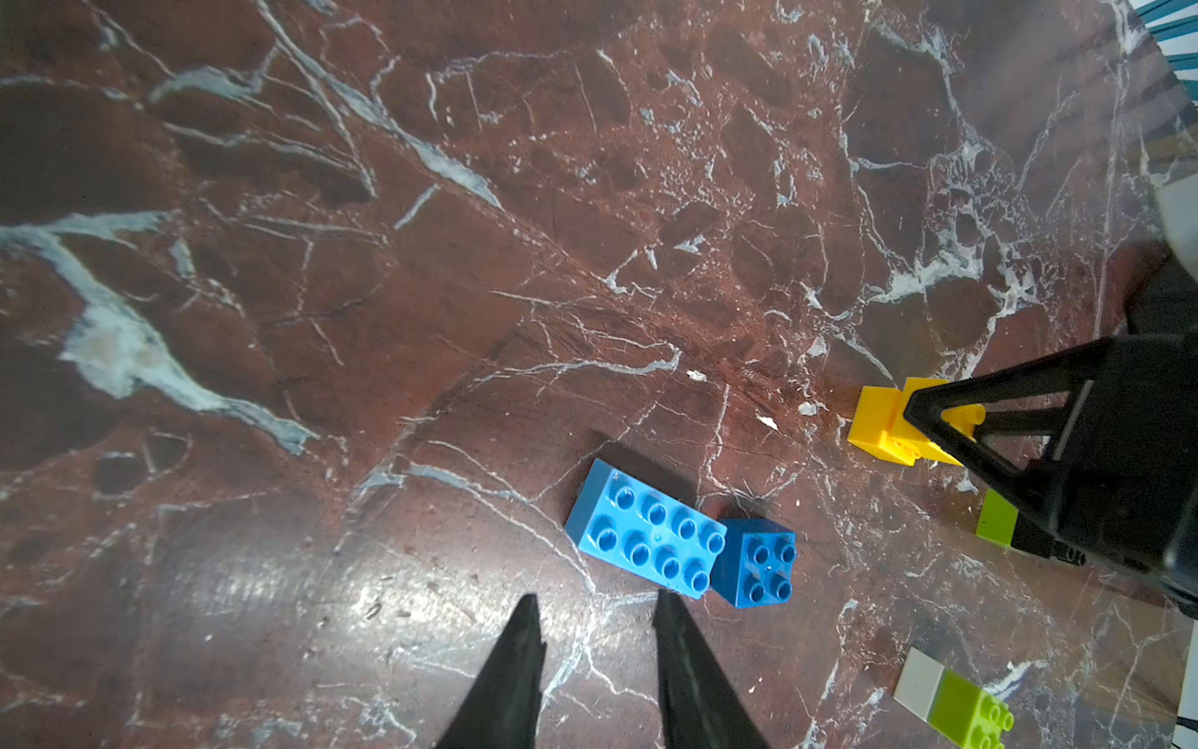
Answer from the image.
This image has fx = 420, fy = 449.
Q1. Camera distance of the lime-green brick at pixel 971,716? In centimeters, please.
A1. 23.0 cm

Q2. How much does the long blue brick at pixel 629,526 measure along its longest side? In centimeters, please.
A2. 6.6 cm

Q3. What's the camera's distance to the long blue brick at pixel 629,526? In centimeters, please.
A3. 16.7 cm

